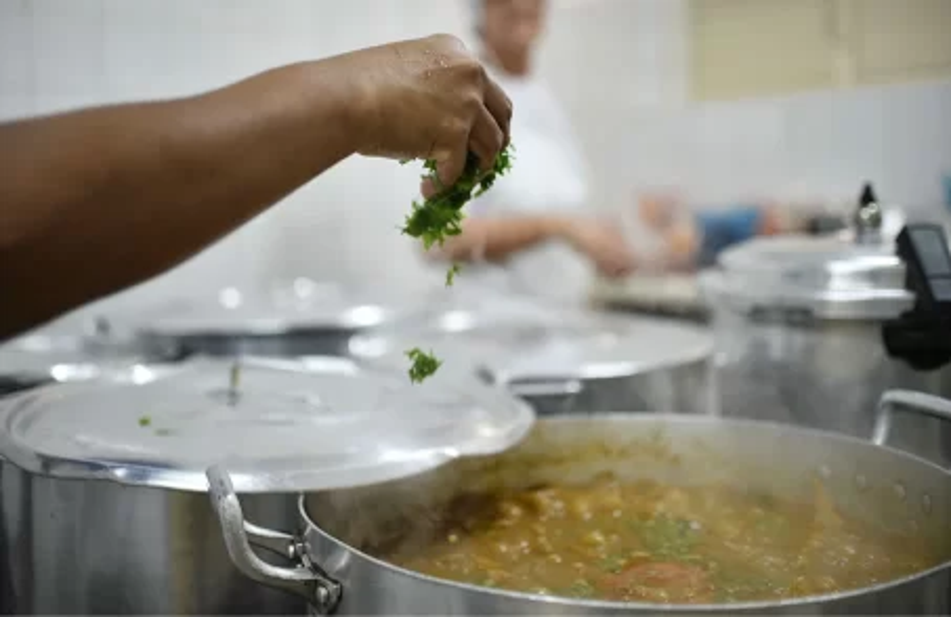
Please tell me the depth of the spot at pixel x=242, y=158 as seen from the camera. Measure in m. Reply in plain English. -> I'd say 0.91 m.
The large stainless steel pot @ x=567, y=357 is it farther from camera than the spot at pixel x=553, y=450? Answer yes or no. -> Yes.
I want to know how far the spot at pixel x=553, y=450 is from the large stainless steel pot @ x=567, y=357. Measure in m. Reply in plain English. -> Just about 0.31 m.
